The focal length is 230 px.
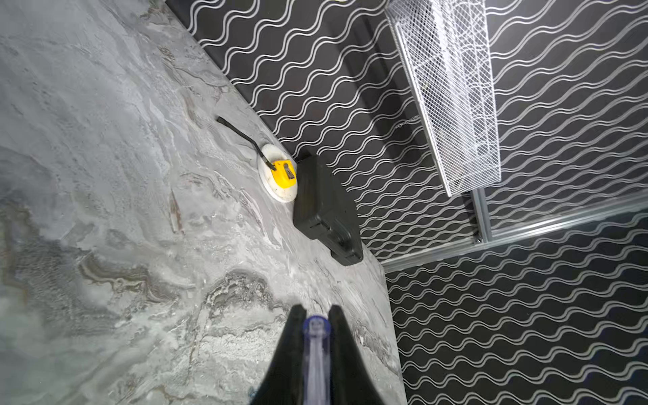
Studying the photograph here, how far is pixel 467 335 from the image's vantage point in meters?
0.717

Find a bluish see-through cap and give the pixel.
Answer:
(316,350)

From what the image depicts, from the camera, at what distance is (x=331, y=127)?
0.572m

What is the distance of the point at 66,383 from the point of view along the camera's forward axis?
15.8 cm

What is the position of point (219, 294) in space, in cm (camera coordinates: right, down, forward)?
(-12.2, 11.9, 28.0)

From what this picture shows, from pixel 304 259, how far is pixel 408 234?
0.550 m

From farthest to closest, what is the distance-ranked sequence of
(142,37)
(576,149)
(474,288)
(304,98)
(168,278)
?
(474,288)
(576,149)
(304,98)
(142,37)
(168,278)

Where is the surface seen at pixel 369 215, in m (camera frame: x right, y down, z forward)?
(0.179, 0.077, 0.799)

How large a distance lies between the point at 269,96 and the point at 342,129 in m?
0.189

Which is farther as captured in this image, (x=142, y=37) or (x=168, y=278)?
(x=142, y=37)

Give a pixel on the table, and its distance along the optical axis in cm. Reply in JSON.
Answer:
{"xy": [105, 176], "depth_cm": 22.0}

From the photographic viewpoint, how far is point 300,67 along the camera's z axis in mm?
476

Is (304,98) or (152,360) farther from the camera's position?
(304,98)

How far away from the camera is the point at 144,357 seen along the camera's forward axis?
0.199 meters

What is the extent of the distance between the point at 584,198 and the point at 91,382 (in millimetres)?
1131

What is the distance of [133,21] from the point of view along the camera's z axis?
0.308 meters

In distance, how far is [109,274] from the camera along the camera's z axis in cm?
19.7

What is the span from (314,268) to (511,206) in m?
0.699

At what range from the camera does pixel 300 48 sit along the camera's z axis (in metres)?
0.453
